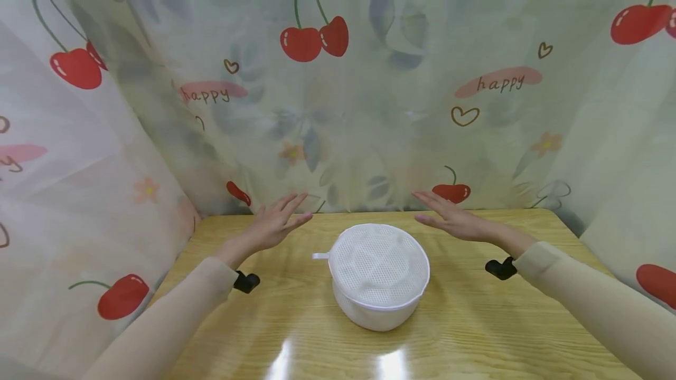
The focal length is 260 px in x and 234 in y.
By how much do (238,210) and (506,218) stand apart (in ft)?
2.577

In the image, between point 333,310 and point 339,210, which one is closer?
point 333,310

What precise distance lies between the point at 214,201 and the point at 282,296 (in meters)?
0.392

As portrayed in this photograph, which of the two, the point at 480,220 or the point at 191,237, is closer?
the point at 480,220

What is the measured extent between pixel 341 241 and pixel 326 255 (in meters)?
0.041

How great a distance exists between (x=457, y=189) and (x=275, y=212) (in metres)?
0.486

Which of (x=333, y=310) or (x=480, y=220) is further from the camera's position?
(x=333, y=310)

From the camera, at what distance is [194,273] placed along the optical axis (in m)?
0.379

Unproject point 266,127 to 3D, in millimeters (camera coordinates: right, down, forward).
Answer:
(-164, -160, 609)

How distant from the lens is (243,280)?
43.8cm

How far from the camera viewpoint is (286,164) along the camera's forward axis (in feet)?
2.207

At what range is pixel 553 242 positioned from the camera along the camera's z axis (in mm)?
658

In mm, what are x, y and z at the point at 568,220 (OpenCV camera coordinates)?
(636, 94, 721)

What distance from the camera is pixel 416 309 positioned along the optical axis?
1.742 feet

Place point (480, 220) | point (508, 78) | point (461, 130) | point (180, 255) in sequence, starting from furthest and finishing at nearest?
point (180, 255) > point (461, 130) > point (508, 78) > point (480, 220)

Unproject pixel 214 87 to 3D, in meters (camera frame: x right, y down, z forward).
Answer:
(-0.255, -0.237, 0.546)

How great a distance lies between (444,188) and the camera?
0.709m

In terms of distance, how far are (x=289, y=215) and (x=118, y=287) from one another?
0.372 meters

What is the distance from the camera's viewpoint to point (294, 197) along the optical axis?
0.564 meters

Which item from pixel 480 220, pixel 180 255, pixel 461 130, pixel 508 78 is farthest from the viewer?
pixel 180 255

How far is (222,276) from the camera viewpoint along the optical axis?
38.9 cm

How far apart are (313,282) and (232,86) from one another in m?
0.501

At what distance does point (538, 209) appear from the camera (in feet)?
2.425
